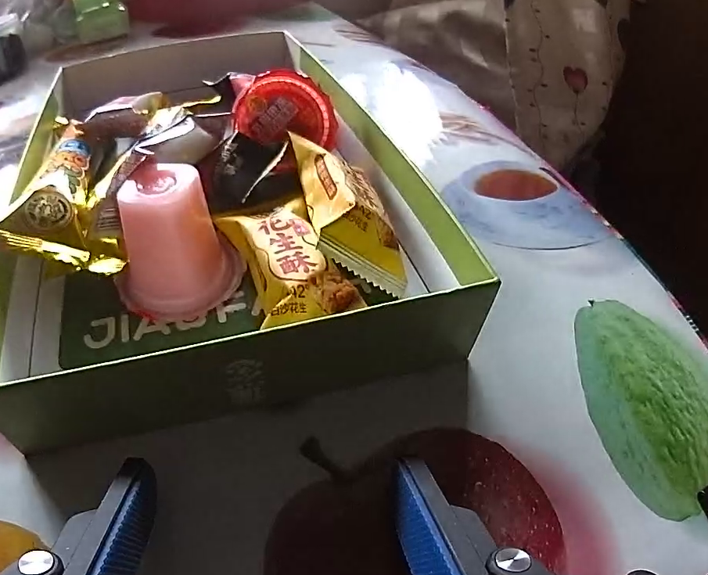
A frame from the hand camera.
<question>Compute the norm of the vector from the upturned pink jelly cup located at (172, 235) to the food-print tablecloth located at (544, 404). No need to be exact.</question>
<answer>The food-print tablecloth located at (544, 404) lies at a distance from the upturned pink jelly cup located at (172, 235) of about 13 cm.</answer>
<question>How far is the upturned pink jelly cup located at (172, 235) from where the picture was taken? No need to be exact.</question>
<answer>The range from the camera to the upturned pink jelly cup located at (172, 235) is 14 cm.</answer>
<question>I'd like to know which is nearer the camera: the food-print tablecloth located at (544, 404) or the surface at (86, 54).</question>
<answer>Weighing the food-print tablecloth located at (544, 404) against the surface at (86, 54) for camera distance, the nearer is the food-print tablecloth located at (544, 404).</answer>
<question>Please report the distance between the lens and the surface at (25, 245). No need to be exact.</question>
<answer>The estimated depth of the surface at (25, 245) from the camera is 13 cm.</answer>
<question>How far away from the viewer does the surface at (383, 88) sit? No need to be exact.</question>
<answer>The picture puts the surface at (383, 88) at a depth of 30 cm.</answer>
